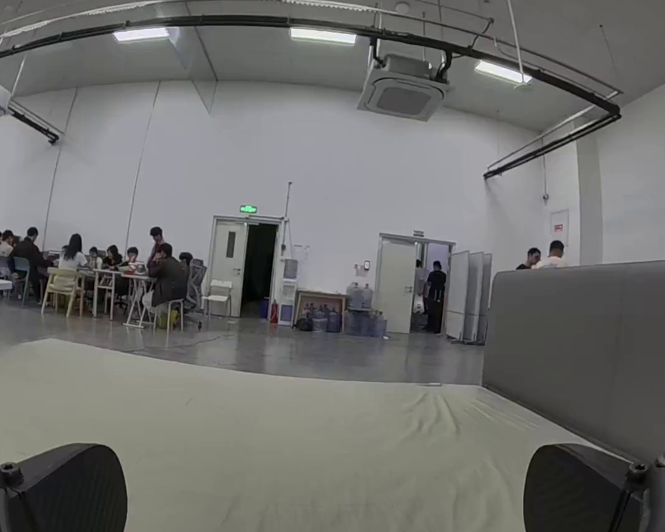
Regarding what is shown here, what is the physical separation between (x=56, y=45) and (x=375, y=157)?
7588 millimetres

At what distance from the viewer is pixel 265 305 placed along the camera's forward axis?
7.309 m

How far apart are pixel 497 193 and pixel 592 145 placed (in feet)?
9.106

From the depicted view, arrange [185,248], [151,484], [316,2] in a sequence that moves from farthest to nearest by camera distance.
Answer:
1. [185,248]
2. [316,2]
3. [151,484]

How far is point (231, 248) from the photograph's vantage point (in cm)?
719.5

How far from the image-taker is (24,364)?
86.5 centimetres

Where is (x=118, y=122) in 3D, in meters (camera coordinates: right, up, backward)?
(-5.046, 3.451, -6.986)

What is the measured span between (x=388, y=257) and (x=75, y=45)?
827.7 centimetres

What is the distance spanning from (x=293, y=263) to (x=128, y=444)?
646.3cm

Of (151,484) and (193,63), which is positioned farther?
(193,63)

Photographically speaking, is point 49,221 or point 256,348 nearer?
point 256,348

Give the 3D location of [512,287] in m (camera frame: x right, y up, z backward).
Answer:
(0.711, -0.082, -1.288)

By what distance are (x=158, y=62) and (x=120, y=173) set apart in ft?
8.672

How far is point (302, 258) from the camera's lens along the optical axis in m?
7.254

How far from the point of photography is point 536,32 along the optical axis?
4.352m

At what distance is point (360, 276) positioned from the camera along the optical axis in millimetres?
7325

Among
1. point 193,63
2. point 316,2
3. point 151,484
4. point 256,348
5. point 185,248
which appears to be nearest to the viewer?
point 151,484

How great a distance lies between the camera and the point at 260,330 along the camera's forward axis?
5.863 meters

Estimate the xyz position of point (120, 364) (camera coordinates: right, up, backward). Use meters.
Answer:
(-0.801, -0.369, -1.152)

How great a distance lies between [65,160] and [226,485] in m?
9.379

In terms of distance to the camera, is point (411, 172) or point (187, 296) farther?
point (411, 172)

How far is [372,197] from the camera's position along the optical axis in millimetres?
7470

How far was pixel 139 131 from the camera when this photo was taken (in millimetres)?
7031
